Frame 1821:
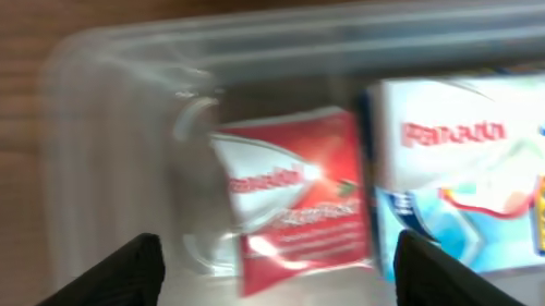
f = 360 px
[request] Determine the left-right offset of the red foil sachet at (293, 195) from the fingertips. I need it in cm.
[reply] right by 1.2 cm
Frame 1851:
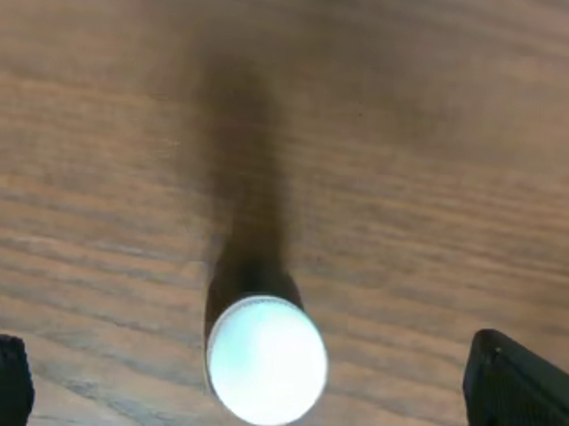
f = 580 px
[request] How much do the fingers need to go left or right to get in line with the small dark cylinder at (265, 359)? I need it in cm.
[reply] right by 0.9 cm
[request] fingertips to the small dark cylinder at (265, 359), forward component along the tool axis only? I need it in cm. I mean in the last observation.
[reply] 3.6 cm
